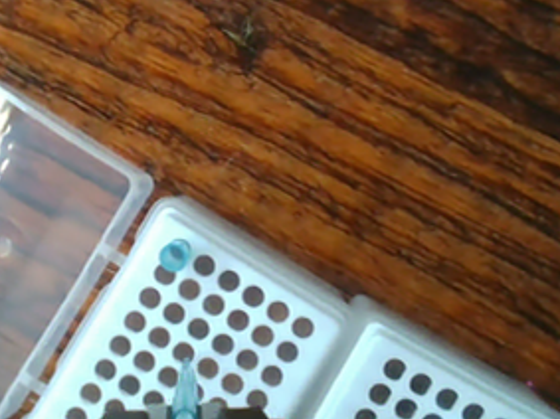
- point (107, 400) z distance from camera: 329 mm
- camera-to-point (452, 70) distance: 374 mm
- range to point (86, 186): 374 mm
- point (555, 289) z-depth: 383 mm
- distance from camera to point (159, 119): 375 mm
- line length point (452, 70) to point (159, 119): 123 mm
